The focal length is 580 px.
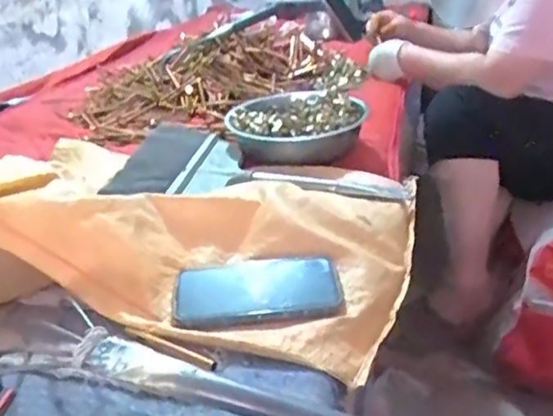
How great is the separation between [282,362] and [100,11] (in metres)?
1.30

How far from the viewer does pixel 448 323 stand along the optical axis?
1.12 m

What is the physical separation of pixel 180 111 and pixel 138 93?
0.368ft

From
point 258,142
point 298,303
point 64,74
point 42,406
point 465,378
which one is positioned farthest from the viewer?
point 64,74

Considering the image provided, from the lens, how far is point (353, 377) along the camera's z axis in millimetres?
497

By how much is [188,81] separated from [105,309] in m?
0.62

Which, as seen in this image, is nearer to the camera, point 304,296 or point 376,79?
point 304,296

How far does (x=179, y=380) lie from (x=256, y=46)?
89.4cm

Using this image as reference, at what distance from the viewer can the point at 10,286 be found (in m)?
0.57

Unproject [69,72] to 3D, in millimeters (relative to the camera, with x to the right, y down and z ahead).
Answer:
(-487, -319, 1364)

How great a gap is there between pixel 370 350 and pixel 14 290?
13.72 inches

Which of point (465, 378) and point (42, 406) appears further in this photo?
point (465, 378)

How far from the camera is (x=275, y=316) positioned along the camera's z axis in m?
0.54

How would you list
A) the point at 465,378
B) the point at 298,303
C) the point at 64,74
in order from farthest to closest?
the point at 64,74
the point at 465,378
the point at 298,303

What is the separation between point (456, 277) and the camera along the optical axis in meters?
1.08

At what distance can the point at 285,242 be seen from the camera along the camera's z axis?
63.8cm

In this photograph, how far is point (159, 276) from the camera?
1.928 ft

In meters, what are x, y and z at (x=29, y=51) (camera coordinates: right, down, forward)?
(-0.562, -0.356, 1.316)

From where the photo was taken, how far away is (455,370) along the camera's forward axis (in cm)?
112.7

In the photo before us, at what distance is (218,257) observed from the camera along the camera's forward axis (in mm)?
624

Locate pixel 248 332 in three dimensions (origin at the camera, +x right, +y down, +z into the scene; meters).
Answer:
(-0.026, 0.114, 0.532)

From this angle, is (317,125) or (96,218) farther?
(317,125)

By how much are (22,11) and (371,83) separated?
0.79 m
